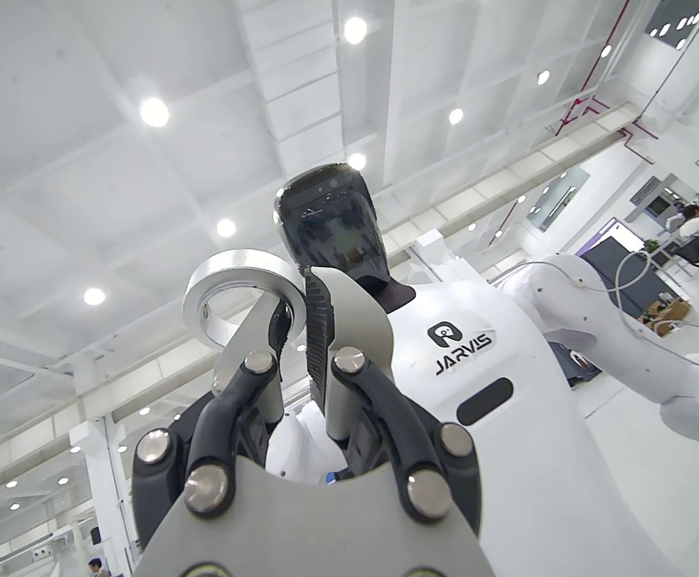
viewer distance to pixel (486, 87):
12 ft
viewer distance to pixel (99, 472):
12 ft
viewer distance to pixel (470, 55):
11 ft
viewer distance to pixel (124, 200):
9 ft
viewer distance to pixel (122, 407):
13 ft
